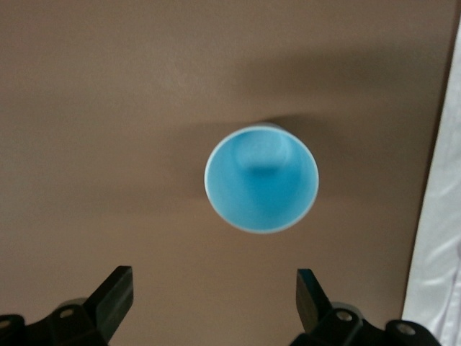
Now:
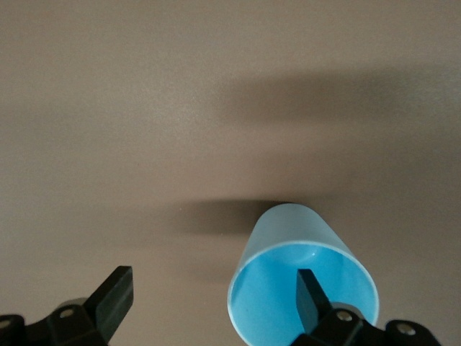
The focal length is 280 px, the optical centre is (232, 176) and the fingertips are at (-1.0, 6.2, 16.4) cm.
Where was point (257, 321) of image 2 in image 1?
[230, 203]
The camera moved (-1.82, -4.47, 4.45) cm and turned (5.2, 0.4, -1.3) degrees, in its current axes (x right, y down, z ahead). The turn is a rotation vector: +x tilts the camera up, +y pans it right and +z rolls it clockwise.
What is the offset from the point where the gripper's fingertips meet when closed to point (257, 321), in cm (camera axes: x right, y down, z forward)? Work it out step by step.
In image 1: (230, 203)
Lens distortion: small
Without the rotation = (230, 203) rotated by (-5.2, -0.4, 1.3) degrees = (227, 229)
Shift in y = 229 - 321 = -92 px
Pixels from centre = 229 - 176 = 53 px
Depth = (focal length * move down - pixels from centre * move ahead) / shift = (280 * (-4.47) - 53 * 4.45) / (-92) = (-1251.6 - 235.85) / (-92) = -1487.45 / (-92) = 16.2 cm
Right of the camera = (x - centre x) * depth / focal length = (257 - 232) * 16.2 / 280 = 1.4 cm
Down from the camera = (y - centre y) * depth / focal length = (321 - 176) * 16.2 / 280 = 8.4 cm
From the fingertips = (right, down, depth) - fingertips = (1.4, 8.4, 16.2) - (-1.0, 6.2, 16.4) = (2.4, 2.2, -0.2) cm
Would the fingertips close on that exact spot? no
